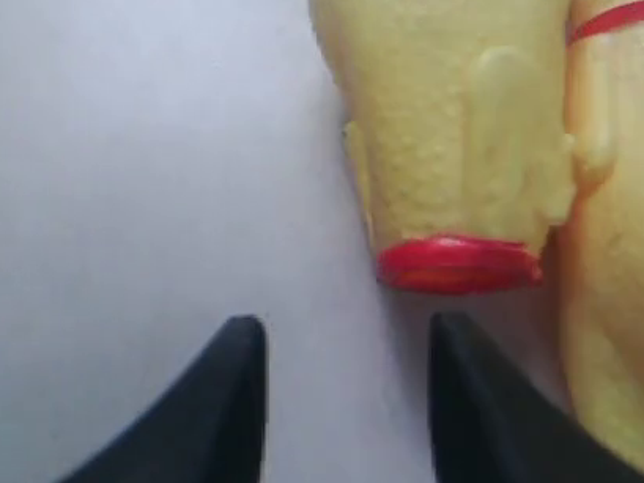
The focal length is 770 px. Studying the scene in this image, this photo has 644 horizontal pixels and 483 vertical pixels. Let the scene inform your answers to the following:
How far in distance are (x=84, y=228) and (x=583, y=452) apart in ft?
0.719

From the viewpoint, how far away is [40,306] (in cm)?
26.2

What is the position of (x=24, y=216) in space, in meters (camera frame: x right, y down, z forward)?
(-0.102, -0.009, 0.271)

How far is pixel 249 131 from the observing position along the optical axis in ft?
0.928

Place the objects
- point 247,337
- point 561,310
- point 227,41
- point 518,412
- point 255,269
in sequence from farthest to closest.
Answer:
1. point 227,41
2. point 255,269
3. point 561,310
4. point 247,337
5. point 518,412

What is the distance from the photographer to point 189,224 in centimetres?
27.2

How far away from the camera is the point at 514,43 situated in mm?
205

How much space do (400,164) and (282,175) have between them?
79 millimetres

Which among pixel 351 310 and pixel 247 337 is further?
pixel 351 310

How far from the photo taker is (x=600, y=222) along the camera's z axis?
0.220 metres

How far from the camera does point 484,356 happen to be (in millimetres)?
101

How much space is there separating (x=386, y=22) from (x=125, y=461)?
0.155m

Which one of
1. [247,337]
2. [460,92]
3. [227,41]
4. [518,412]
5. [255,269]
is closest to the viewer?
[518,412]

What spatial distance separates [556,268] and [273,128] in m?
0.112

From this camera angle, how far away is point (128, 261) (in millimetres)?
267

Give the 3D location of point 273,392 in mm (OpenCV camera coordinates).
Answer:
(-15, 48, 255)

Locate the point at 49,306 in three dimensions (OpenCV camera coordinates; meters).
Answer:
(-0.089, 0.021, 0.262)

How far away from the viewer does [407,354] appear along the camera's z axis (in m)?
0.260

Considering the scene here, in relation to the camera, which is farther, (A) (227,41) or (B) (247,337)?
(A) (227,41)

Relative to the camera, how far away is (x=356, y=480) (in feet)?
0.814

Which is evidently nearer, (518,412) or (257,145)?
(518,412)

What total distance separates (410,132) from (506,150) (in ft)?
0.084

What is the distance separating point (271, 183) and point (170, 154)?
0.124 ft
